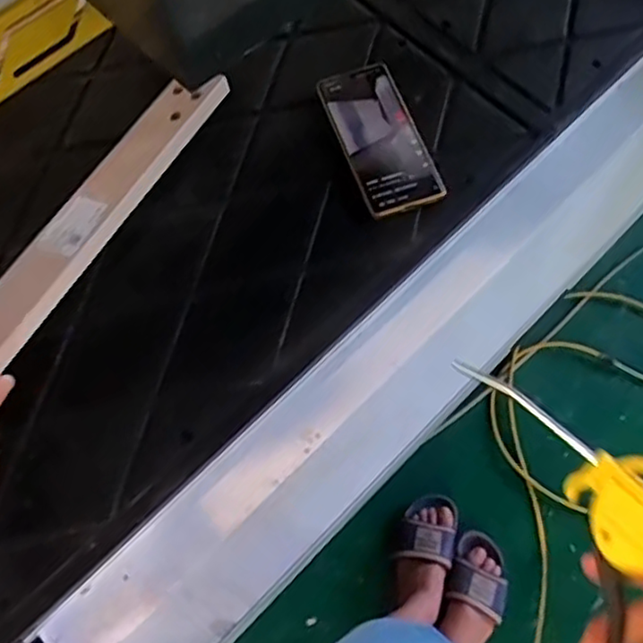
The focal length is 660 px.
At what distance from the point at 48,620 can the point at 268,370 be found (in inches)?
10.41

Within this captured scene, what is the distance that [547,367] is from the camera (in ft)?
4.73

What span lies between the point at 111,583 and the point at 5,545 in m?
0.09

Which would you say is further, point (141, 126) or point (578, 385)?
point (578, 385)

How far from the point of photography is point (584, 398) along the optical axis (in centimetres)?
143.0

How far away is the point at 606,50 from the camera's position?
82.1 cm

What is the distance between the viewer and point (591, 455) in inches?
14.44

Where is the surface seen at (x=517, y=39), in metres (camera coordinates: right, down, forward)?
(0.224, -0.322, 0.756)

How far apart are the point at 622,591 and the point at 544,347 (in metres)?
1.15

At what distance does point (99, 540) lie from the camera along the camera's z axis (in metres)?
0.52

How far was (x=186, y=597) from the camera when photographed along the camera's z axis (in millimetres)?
561

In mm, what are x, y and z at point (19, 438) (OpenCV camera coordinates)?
(-247, 96, 541)

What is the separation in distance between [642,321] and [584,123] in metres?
0.89

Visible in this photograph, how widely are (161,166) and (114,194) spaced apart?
49mm

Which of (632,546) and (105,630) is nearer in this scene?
(632,546)

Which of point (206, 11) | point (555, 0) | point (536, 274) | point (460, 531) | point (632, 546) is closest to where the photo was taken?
point (206, 11)

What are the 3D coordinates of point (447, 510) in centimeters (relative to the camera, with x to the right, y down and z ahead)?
(25.3, 37.9, 132.8)

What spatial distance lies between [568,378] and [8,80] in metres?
1.31

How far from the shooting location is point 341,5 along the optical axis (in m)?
0.69

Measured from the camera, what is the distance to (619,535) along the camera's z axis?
1.145 feet

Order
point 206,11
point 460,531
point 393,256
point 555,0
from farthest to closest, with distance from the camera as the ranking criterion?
point 460,531
point 555,0
point 393,256
point 206,11

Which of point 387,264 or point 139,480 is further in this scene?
point 387,264

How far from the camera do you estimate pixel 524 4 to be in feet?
2.36
